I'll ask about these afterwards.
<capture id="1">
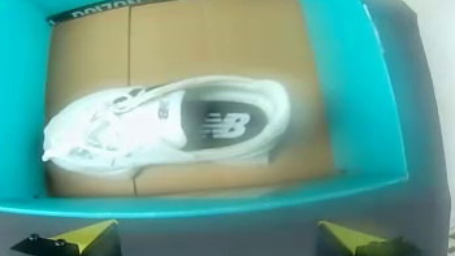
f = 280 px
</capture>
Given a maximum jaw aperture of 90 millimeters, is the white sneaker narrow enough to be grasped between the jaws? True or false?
true

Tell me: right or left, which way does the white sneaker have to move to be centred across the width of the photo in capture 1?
right

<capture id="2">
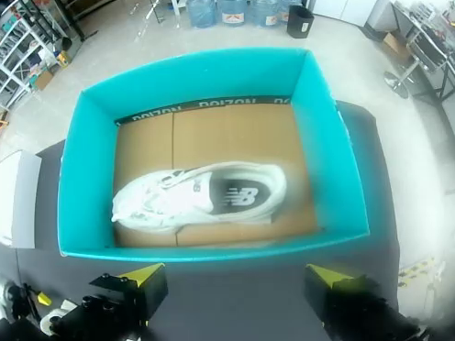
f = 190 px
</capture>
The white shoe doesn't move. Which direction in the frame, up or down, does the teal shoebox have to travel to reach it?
down

